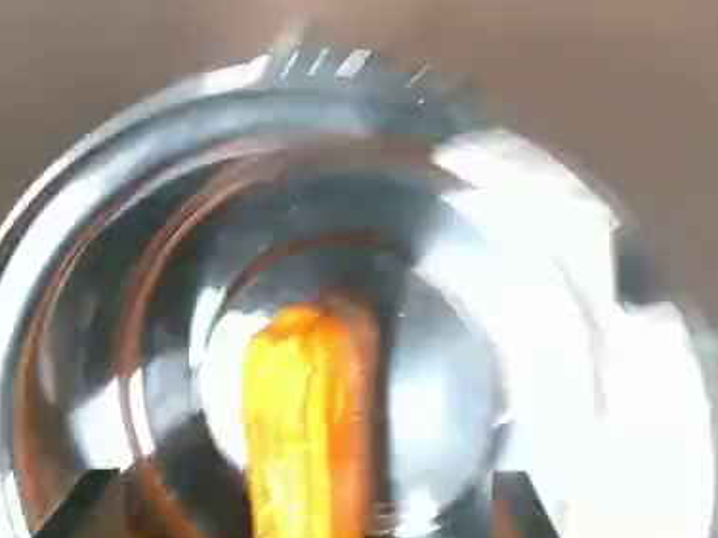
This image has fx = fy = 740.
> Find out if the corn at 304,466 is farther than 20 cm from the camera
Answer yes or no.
Yes.
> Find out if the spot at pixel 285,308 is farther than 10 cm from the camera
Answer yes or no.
Yes.
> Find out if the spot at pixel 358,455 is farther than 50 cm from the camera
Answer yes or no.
No.
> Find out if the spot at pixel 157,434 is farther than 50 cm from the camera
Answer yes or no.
No.
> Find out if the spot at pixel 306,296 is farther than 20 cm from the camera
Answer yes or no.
Yes.
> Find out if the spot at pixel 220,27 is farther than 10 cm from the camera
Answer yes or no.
Yes.
